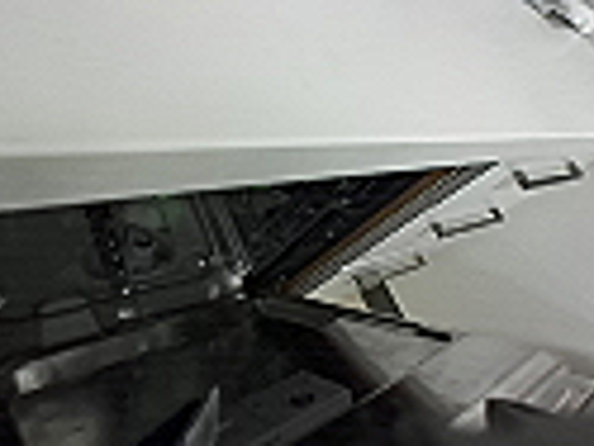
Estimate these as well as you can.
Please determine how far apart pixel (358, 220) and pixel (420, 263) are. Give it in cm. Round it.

The distance is about 43 centimeters.

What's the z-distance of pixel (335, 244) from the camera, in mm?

Around 831 millimeters.

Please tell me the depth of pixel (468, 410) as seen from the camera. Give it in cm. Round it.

It's about 38 centimeters away.

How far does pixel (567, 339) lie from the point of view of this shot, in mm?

About 1025 millimeters.

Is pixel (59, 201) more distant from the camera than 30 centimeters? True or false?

False

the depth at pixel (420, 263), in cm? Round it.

Pixel (420, 263) sits about 113 centimeters away.

